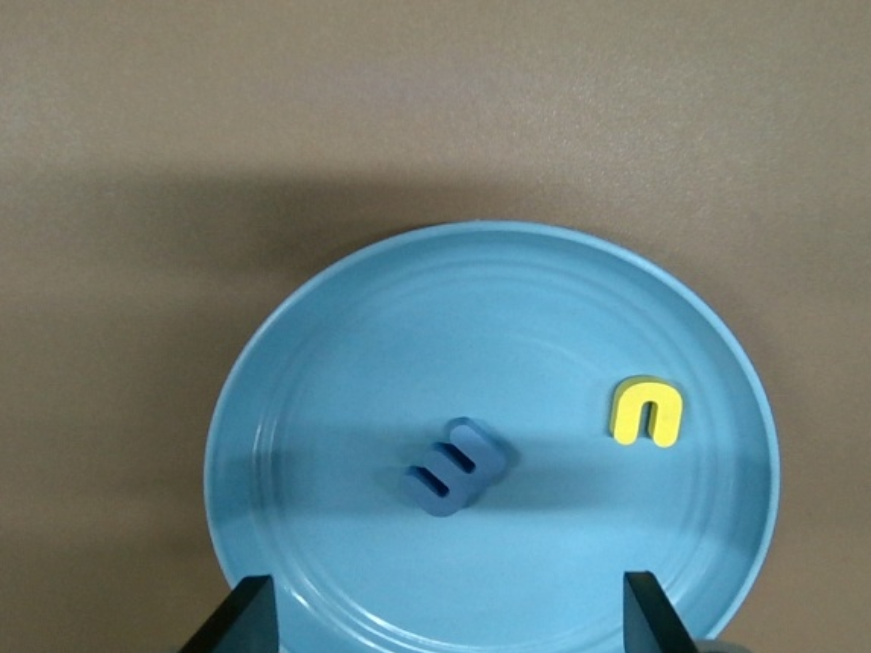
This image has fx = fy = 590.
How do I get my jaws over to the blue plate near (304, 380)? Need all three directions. 0.053 m to the left; 0.050 m up; 0.046 m forward
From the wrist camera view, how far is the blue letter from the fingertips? about 0.056 m
